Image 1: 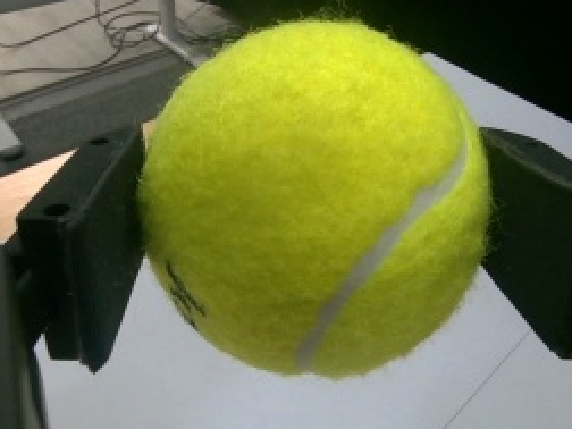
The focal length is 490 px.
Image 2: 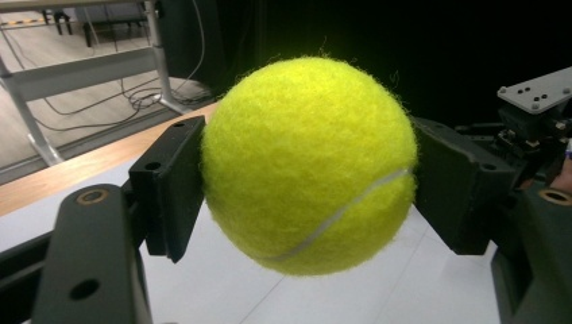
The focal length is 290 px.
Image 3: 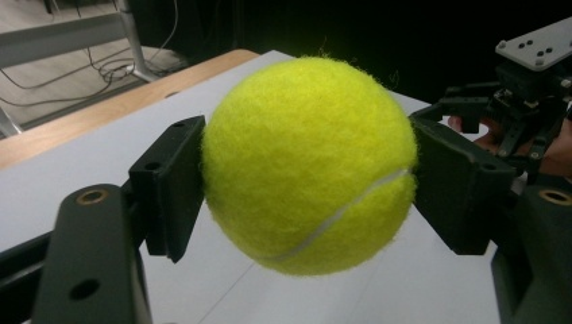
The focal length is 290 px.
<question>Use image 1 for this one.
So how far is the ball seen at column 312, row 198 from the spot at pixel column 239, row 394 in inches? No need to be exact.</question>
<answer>10 inches</answer>
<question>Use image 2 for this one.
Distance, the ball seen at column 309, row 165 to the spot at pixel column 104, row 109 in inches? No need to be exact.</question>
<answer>92 inches</answer>
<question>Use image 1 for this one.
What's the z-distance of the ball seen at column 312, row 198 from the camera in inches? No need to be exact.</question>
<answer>3 inches</answer>
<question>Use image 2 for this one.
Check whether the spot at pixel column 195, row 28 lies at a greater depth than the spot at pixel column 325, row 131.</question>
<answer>yes</answer>
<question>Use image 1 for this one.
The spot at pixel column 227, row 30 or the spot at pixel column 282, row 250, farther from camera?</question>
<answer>the spot at pixel column 227, row 30</answer>
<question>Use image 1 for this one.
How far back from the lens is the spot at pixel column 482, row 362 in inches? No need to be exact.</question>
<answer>13 inches</answer>
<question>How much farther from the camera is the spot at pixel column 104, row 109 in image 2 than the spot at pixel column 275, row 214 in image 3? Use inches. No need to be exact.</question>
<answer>76 inches</answer>
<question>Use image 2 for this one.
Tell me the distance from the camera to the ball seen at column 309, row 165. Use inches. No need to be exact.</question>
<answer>3 inches</answer>
